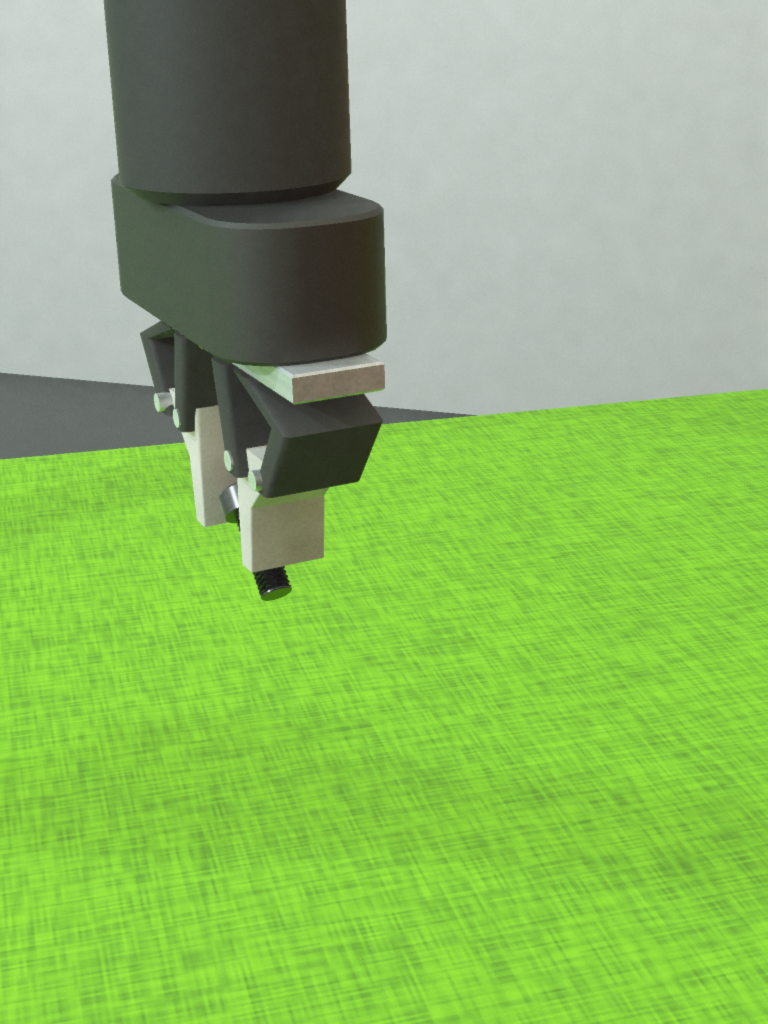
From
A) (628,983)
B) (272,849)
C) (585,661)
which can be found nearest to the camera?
(628,983)

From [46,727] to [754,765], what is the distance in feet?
0.910

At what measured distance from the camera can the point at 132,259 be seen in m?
0.340

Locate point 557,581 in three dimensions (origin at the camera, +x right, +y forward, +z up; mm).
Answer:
(84, 721, -34)

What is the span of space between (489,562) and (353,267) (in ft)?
1.510

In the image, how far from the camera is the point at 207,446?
0.355 m

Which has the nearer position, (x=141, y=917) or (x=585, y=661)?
(x=141, y=917)

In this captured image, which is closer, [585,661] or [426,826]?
[426,826]

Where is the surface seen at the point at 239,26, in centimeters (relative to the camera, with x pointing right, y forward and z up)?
(-2.8, 28.9, 9.4)

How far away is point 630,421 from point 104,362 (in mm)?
3305

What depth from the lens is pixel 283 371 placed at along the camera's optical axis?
291 millimetres

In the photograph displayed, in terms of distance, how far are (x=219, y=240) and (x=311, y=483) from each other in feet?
0.180

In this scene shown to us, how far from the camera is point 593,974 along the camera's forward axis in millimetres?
454

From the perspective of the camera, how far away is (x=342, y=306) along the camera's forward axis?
0.959ft

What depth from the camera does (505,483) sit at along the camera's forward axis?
0.844 metres

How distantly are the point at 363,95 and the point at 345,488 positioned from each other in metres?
2.965

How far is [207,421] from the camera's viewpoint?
353 mm

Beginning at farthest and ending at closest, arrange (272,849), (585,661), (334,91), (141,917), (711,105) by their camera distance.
(711,105) > (585,661) > (272,849) > (141,917) > (334,91)

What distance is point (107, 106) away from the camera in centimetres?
382.4

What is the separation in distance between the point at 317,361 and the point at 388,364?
11.768ft

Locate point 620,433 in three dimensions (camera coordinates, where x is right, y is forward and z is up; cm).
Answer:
(14.7, 92.5, 4.9)

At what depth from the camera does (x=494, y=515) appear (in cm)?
80.0
